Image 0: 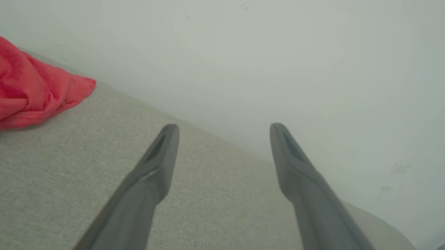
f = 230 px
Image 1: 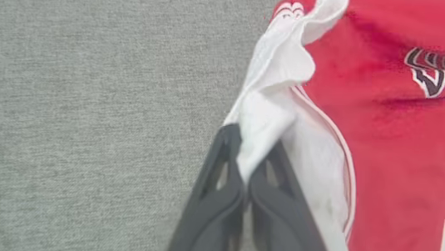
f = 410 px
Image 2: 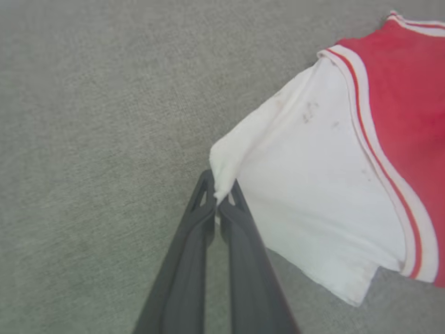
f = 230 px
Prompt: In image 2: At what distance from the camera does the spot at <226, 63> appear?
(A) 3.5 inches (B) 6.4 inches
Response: B

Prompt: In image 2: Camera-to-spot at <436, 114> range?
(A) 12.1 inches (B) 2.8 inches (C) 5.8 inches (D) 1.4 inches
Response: C

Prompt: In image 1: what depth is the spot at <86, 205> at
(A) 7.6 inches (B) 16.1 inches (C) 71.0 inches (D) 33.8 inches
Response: A

